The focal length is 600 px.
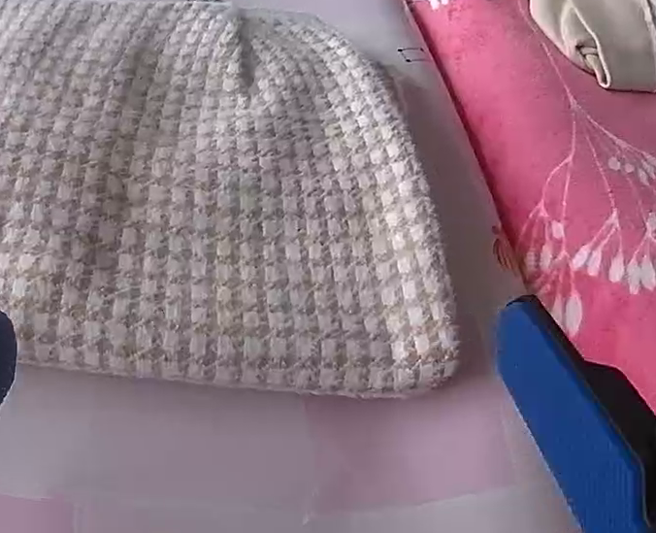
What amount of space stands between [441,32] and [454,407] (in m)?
0.368

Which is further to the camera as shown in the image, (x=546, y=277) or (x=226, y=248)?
(x=546, y=277)

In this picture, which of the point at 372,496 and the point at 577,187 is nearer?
the point at 372,496

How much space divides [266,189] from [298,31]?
16.0 cm

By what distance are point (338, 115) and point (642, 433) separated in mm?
302

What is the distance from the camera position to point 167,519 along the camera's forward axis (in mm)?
231

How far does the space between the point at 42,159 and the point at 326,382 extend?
174mm

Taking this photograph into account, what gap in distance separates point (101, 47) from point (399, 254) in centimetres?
21.8

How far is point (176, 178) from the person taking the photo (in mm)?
294

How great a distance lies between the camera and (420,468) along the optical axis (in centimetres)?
26.8

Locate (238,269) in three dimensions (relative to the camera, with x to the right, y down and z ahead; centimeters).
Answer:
(-4.2, 0.2, 28.2)

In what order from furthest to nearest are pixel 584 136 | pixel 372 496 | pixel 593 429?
pixel 584 136 → pixel 372 496 → pixel 593 429

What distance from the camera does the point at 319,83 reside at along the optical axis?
36.6 cm

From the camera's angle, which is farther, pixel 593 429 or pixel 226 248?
pixel 226 248

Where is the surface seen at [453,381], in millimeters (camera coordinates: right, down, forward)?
(62, 58, 288)

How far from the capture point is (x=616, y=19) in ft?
1.646

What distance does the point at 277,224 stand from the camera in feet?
0.985

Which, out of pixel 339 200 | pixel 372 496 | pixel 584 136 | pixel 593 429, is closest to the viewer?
pixel 593 429

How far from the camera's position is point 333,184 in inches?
12.59

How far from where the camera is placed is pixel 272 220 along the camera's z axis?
0.983 ft

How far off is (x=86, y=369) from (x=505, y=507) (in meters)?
0.202

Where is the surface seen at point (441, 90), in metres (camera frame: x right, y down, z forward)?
(0.090, -0.132, 0.443)

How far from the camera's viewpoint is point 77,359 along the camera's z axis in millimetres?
245
